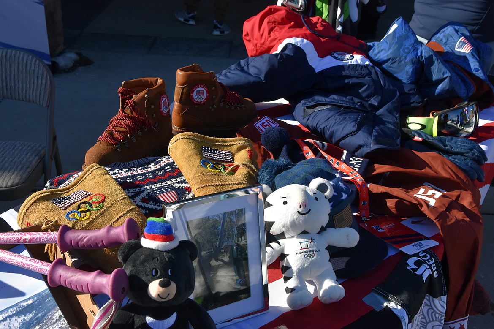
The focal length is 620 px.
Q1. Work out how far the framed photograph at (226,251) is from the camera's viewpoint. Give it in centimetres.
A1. 122.1

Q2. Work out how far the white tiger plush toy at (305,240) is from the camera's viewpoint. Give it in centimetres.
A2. 131.4

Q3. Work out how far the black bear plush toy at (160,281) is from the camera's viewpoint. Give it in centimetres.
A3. 105.4

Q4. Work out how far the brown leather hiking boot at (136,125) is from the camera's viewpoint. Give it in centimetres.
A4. 162.1

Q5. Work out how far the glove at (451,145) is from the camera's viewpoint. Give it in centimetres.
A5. 182.7

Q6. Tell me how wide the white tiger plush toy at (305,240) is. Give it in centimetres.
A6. 19.6

